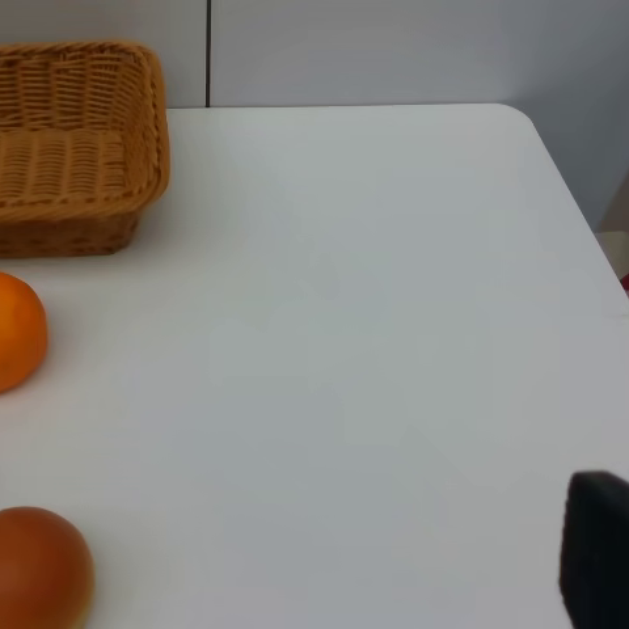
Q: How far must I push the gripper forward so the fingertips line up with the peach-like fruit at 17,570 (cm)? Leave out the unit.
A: 16.5
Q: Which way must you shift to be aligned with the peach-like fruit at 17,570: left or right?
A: left
